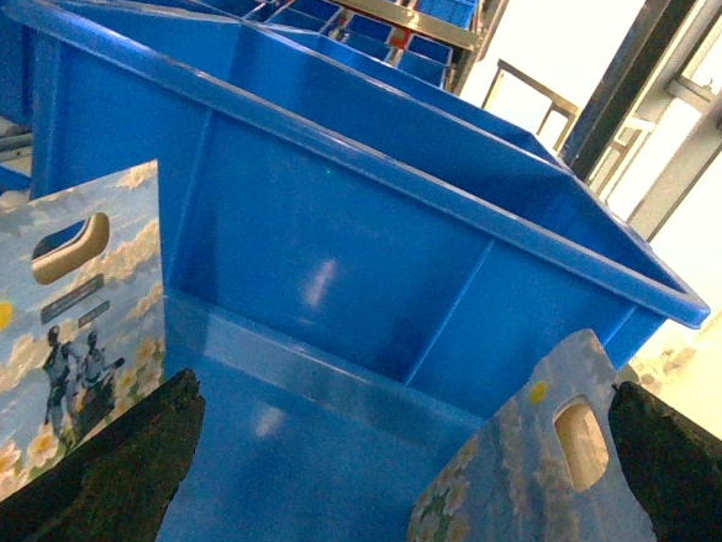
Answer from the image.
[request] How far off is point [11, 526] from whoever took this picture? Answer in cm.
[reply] 6.1 centimetres
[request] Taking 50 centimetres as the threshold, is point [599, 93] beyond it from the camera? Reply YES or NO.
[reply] YES
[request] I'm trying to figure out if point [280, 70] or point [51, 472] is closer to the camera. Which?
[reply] point [51, 472]
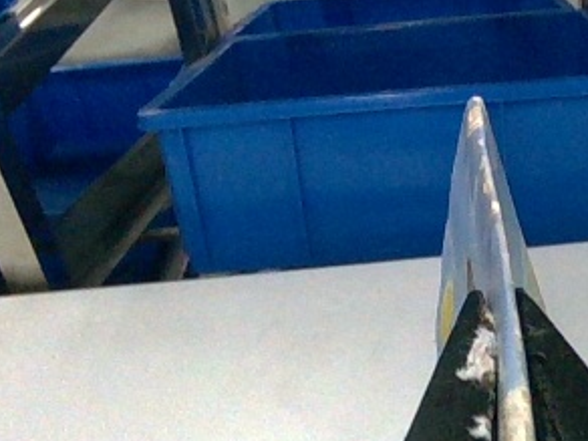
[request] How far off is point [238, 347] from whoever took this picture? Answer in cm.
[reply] 65.5 centimetres
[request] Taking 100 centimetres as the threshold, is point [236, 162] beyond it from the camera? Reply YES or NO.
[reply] NO
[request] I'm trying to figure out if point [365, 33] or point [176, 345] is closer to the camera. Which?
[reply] point [176, 345]
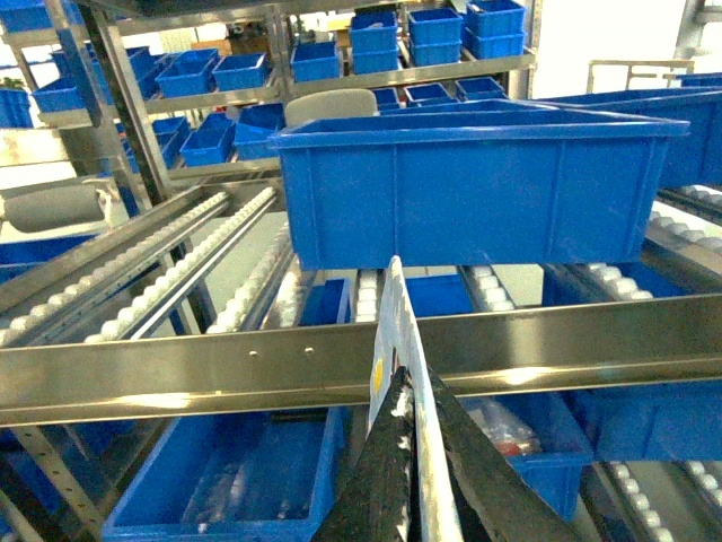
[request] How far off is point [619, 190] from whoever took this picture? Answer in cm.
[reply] 55.0 centimetres
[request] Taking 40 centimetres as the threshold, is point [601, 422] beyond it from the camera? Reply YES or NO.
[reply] YES
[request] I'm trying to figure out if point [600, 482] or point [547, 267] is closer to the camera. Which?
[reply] point [547, 267]
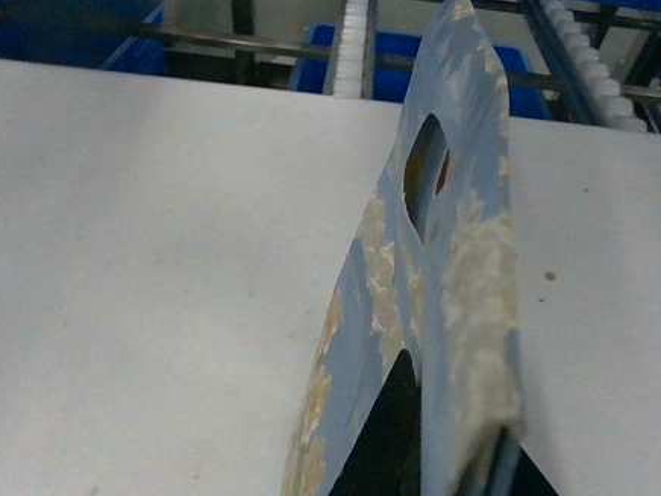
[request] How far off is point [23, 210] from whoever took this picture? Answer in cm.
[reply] 28.6 centimetres
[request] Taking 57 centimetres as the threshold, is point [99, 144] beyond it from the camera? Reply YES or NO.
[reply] NO
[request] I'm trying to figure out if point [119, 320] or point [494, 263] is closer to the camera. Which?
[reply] point [494, 263]
